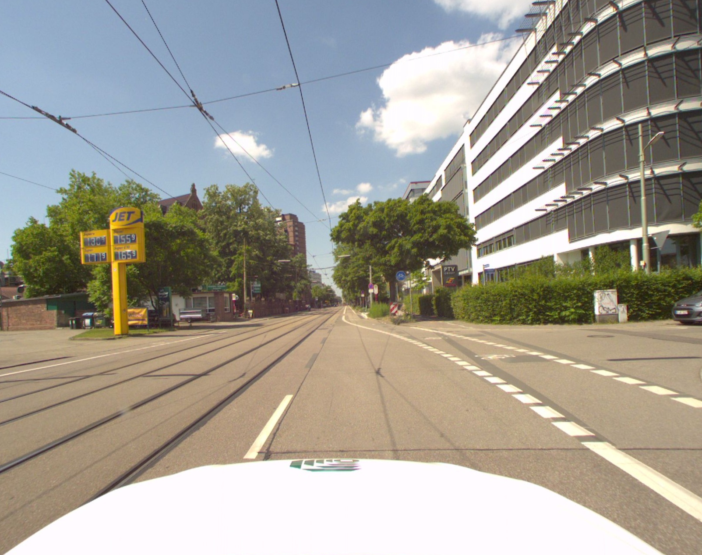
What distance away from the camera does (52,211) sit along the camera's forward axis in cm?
4711

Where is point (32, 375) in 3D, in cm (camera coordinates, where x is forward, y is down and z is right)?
(1096, 265, -883)

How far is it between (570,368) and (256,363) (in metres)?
7.39

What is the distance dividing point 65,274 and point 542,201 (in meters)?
45.0

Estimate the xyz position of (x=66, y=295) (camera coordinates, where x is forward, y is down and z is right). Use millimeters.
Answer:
(46586, 2032, -32956)

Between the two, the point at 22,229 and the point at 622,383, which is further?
the point at 22,229

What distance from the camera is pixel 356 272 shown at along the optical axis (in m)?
66.3

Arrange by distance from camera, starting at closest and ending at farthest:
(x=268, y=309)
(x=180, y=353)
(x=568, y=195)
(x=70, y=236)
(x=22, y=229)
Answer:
(x=180, y=353), (x=568, y=195), (x=22, y=229), (x=70, y=236), (x=268, y=309)

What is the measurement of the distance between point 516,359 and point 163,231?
2934cm

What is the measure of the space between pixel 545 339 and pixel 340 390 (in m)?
9.03

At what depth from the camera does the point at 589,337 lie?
44.7 ft

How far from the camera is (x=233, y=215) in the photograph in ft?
215

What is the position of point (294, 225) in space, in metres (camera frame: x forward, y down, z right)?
(20.60, -2.44, -2.84)

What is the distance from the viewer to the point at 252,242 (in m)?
67.7

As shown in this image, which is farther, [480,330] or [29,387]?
[480,330]

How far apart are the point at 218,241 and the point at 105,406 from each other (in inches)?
2643

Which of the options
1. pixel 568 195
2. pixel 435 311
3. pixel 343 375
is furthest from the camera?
pixel 435 311

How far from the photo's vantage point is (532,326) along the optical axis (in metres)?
19.0

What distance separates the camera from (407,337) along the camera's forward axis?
17067mm

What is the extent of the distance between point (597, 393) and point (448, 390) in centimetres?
209

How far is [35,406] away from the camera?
6741 mm

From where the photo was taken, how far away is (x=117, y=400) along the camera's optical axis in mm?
7009

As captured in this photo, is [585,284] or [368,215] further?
[368,215]
